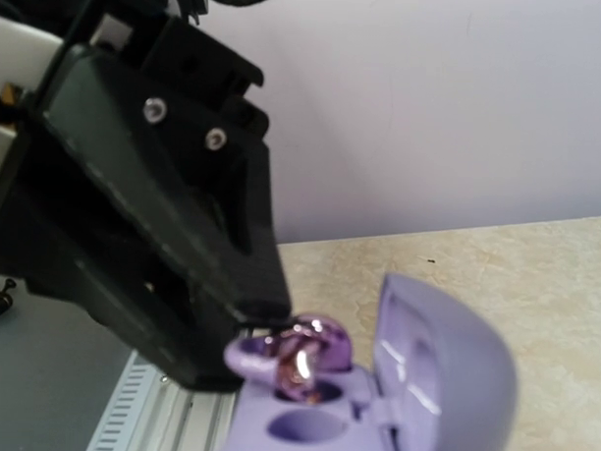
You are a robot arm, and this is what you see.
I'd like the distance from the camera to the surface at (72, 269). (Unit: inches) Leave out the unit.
4.4
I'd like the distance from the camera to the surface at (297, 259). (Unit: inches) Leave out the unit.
27.5
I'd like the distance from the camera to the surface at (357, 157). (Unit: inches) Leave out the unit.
29.1
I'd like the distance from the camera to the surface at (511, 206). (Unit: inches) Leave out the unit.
30.1
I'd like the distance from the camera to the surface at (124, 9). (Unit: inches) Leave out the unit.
5.2
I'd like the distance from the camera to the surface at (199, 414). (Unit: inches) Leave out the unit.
17.5
